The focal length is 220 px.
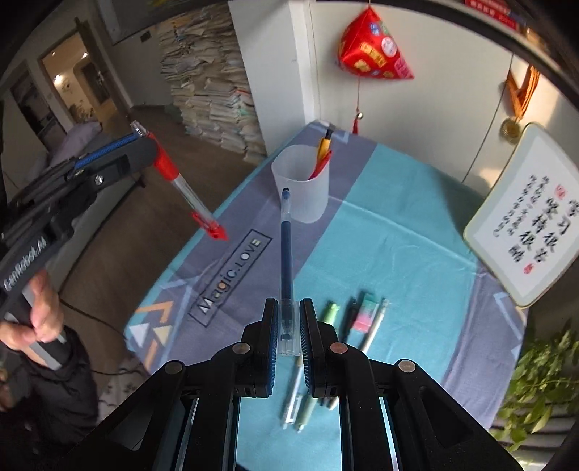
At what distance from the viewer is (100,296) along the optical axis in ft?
3.049

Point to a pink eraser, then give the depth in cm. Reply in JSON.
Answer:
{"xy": [365, 313], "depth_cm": 25.5}

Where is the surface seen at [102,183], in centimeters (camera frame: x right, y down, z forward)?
(-9.6, -3.3, 8.3)

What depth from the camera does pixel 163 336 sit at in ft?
0.923

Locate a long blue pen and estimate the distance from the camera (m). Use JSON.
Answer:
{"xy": [286, 246], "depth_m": 0.152}

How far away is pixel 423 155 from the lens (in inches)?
21.15

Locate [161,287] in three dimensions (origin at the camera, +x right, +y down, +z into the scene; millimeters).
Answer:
(-204, 64, 317)

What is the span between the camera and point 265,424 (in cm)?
21.3

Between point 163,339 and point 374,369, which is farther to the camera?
point 163,339

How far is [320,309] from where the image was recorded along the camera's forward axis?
0.276m

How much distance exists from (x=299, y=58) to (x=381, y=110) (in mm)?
281

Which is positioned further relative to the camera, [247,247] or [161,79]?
[161,79]

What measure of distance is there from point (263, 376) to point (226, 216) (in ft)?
1.067

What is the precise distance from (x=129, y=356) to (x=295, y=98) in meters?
1.273

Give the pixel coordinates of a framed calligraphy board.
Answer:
(524, 224)

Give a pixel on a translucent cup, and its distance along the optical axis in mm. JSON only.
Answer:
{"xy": [301, 184], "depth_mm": 261}

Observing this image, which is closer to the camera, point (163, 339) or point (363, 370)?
point (363, 370)

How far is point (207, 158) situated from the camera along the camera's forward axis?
1281mm

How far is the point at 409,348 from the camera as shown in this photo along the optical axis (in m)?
0.233

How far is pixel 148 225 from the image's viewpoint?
1.093 m

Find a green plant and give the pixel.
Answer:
[543, 391]

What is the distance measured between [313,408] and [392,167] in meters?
0.413
